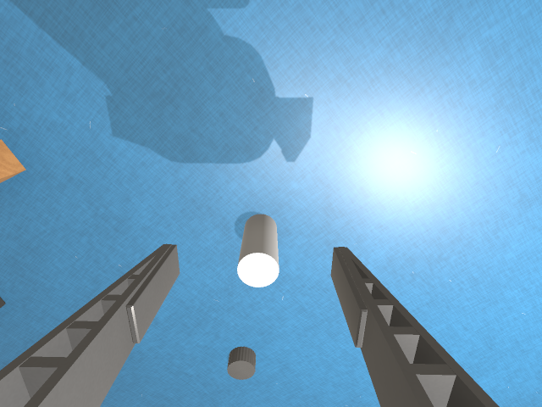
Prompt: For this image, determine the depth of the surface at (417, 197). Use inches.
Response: 11 in

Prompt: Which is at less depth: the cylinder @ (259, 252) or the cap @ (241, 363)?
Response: the cylinder

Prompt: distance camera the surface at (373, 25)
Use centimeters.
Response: 22 cm

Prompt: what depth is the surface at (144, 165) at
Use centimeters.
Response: 26 cm

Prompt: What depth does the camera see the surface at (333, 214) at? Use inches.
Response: 11 in

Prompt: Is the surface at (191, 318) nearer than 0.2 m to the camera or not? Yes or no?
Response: no

